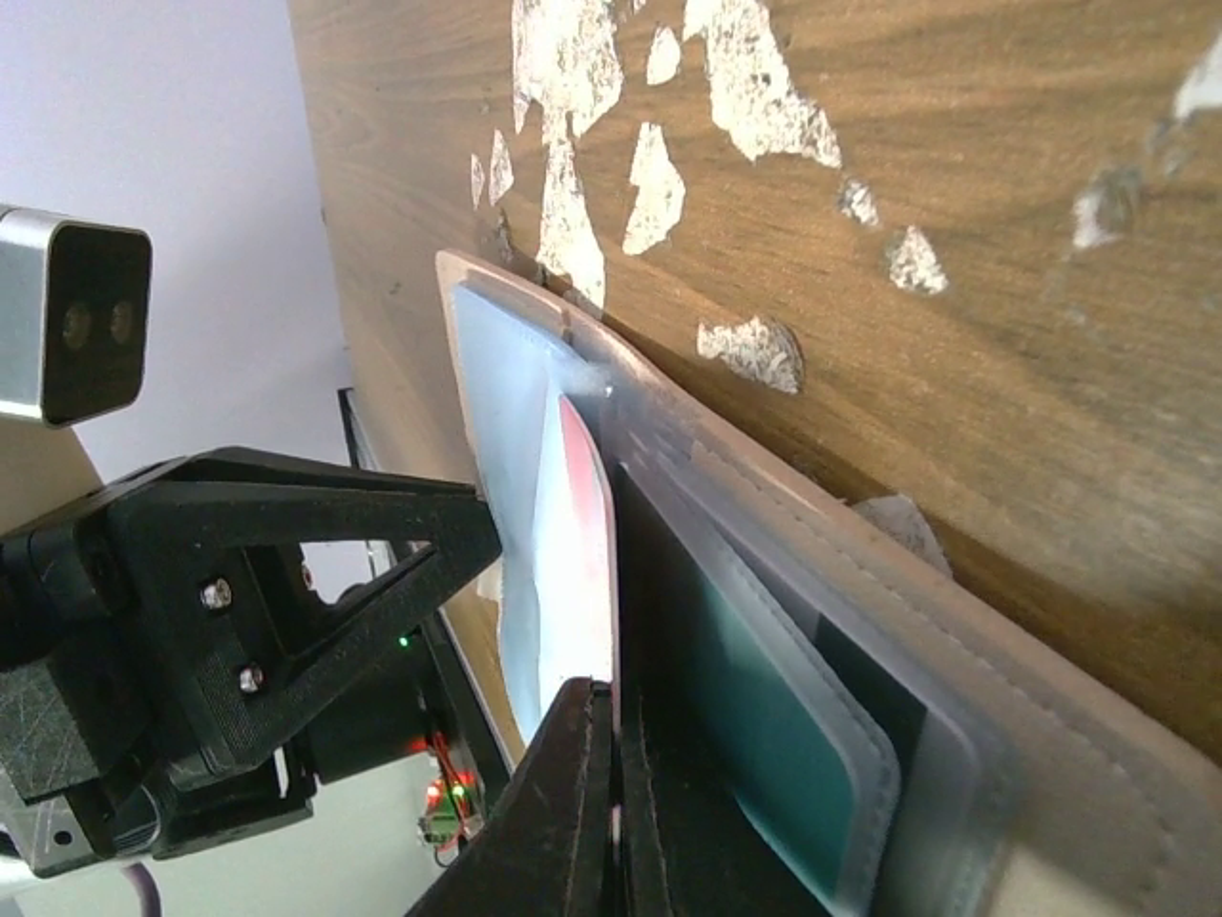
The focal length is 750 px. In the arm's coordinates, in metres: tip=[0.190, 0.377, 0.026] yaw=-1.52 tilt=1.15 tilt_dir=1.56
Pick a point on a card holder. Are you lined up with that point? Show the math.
Card holder: at (808, 763)
Spot straight below the gripper: (726, 682)
Error right in the image ≈ 0.025 m
Error up in the image ≈ 0.010 m (measured parallel to the ground, though from here the point appears below the landing spot)
Image right, in the arm's axes = (cos(yaw), sin(yaw)) = (cos(-1.52), sin(-1.52)) = (0.051, -0.999)
Image up, in the arm's axes = (-sin(yaw), cos(yaw)) = (0.999, 0.051)
Move = error right × image right + error up × image up = 0.025 × (0.051, -0.999) + 0.010 × (0.999, 0.051) = (0.011, -0.024) m
New position = tip + move = (0.190, 0.377) + (0.011, -0.024) = (0.201, 0.353) m
Distance to move = √(0.011² + (-0.024)²) = 0.026 m
Lined up (within 0.02 m)? 0.026 ≥ 0.02, so no
